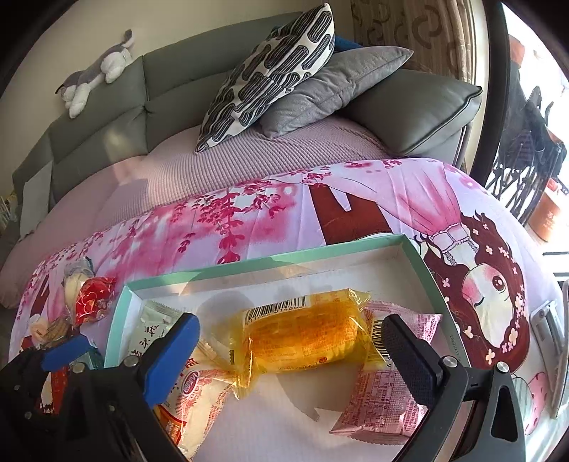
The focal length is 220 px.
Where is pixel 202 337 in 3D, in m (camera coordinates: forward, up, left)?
(0.171, -0.076, 0.076)

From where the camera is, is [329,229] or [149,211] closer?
[329,229]

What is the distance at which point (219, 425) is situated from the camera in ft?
0.39

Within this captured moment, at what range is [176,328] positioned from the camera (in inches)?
3.50

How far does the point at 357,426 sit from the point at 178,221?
0.31 m

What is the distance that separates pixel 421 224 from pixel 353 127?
1.031 feet

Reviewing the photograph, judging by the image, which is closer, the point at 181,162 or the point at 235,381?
the point at 235,381

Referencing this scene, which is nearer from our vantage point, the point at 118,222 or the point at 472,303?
the point at 472,303

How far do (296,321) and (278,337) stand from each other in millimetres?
14

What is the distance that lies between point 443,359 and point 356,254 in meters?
0.14

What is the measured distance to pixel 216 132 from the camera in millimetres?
406

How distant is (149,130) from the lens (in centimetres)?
69.0

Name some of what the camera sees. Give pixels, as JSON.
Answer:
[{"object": "plush toy", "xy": [96, 75]}]

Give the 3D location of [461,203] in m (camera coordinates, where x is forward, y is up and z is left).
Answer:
(0.238, 0.069, -0.250)

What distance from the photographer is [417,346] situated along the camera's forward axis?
0.236 ft

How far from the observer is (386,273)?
0.19 m

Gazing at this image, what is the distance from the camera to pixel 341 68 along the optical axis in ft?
1.12

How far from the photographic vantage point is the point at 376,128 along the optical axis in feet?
1.28
